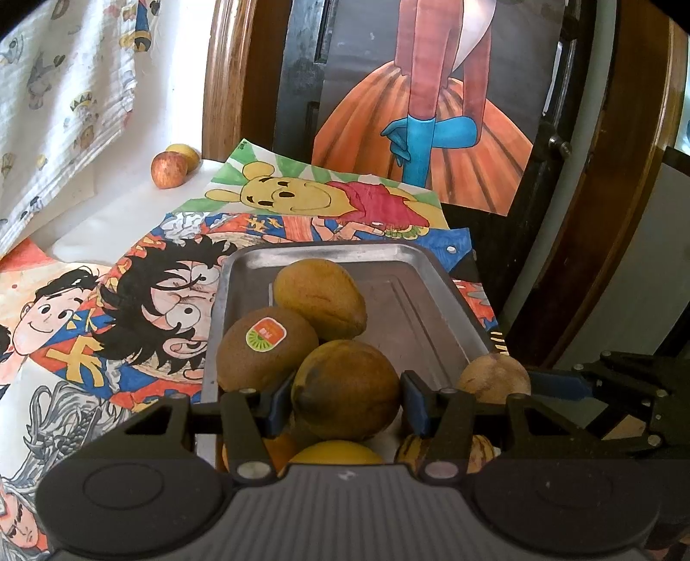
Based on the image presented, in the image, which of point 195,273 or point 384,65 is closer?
point 195,273

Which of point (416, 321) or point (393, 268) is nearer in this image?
point (416, 321)

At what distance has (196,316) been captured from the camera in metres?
0.23

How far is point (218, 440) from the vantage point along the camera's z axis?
0.476 ft

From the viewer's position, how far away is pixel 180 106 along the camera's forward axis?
444mm

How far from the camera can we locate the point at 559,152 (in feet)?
2.33

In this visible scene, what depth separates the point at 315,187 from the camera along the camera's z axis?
486 mm

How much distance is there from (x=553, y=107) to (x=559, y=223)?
34.5cm

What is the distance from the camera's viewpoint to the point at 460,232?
34.8 cm

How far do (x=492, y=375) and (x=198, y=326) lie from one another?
203 mm

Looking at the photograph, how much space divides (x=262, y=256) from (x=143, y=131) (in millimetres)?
358

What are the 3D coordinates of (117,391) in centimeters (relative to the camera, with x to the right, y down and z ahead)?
(-14.7, 5.9, 15.9)

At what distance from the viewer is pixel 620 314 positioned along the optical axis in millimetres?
500

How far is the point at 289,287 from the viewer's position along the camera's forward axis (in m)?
0.21

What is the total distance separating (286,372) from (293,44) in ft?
2.39

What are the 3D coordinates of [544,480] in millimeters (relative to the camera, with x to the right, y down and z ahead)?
(40, 37, 49)

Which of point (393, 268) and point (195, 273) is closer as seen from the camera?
point (195, 273)

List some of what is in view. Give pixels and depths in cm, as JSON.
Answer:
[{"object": "stickered kiwi", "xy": [268, 352], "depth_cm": 15.9}, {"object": "dark brown fruit", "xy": [345, 391], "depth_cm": 12.0}, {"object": "metal tray", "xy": [436, 276], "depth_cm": 28.8}]
